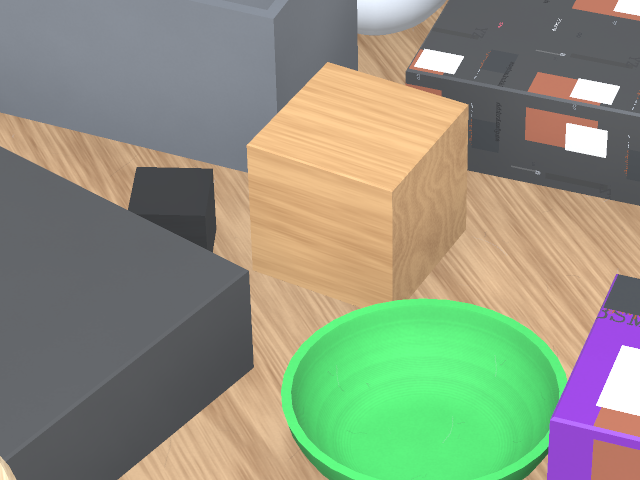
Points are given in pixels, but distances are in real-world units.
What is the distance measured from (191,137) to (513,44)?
116 millimetres

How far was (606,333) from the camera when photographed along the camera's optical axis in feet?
2.198

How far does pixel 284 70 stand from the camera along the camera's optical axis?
32.77 inches

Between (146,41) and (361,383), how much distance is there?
0.155 metres

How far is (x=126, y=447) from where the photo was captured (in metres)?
0.735

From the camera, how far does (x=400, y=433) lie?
0.747 metres

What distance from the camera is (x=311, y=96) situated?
80.2 cm

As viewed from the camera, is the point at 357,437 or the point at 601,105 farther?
the point at 601,105

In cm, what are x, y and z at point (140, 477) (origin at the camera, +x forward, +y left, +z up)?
(74.0, 5.4, -7.1)

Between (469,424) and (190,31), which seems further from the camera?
(190,31)

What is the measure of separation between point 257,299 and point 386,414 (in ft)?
0.239

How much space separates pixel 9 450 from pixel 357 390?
11.9 centimetres

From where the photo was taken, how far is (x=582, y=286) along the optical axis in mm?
805

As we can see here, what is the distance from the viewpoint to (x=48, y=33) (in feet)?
2.808

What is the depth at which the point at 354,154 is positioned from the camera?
777 millimetres

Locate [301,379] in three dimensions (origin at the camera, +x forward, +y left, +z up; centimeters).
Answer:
(74.1, 0.6, -4.2)

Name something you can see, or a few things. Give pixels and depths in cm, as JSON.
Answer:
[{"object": "cube", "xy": [358, 187], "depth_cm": 76.8}]
